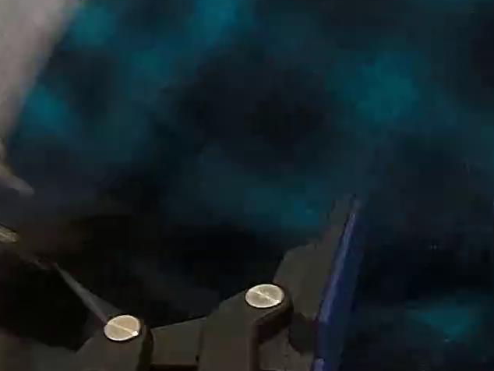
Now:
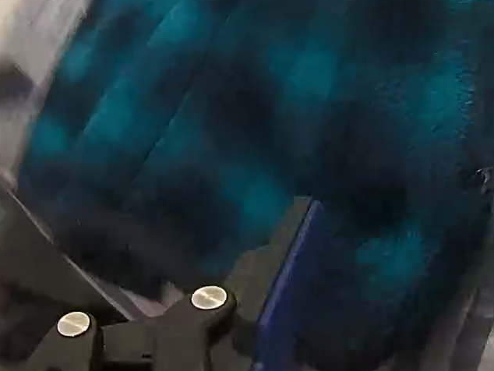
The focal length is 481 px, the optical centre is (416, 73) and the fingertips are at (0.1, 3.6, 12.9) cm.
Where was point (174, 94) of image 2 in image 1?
[213, 88]
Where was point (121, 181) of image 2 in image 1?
[138, 178]
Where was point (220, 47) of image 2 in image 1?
[276, 44]
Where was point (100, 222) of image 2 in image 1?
[107, 221]
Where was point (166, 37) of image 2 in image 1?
[208, 18]
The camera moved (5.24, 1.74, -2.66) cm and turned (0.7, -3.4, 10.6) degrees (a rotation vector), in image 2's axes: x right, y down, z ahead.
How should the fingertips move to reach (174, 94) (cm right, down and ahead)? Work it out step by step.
Same point in image 1: (213, 88)
Lens distortion: too large to triangulate
Estimated depth ≈ 20.1 cm
Right of the camera ≈ -11.1 cm
Down from the camera ≈ 1.0 cm
From the fingertips = (right, down, depth) − fingertips = (-11.1, 1.0, 20.1) − (0.1, 3.6, 12.9) = (-11.2, -2.6, 7.2) cm
Is that point where the fingertips would close? no
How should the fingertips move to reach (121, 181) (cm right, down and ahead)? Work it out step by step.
Same point in image 1: (138, 178)
Lens distortion: too large to triangulate
Estimated depth ≈ 19.1 cm
Right of the camera ≈ -13.8 cm
Down from the camera ≈ 5.1 cm
From the fingertips = (right, down, depth) − fingertips = (-13.8, 5.1, 19.1) − (0.1, 3.6, 12.9) = (-13.9, 1.5, 6.2) cm
Is that point where the fingertips would close? no
